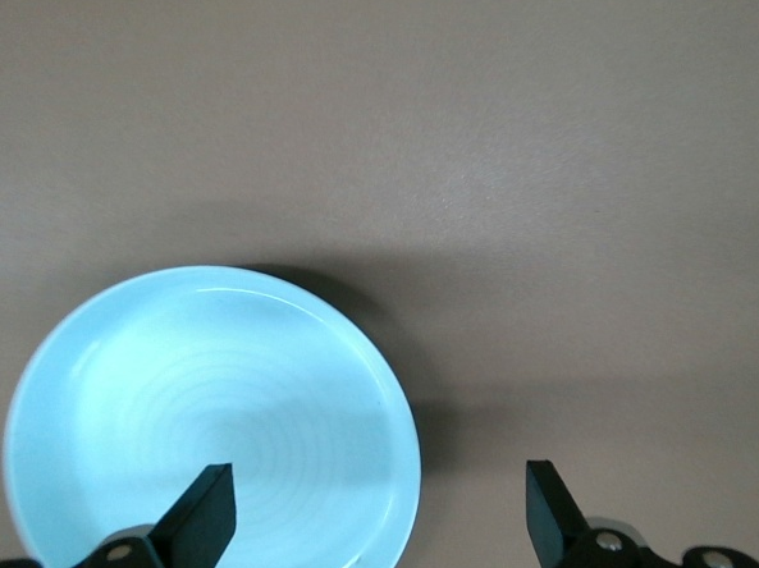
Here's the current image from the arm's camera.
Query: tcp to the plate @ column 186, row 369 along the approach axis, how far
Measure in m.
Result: Looks like 0.076 metres.
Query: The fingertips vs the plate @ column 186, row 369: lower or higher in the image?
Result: The fingertips are lower in the image.
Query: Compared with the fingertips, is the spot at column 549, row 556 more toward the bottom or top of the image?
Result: The spot at column 549, row 556 is closer to the bottom edge than the fingertips.
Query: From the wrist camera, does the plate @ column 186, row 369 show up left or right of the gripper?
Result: left
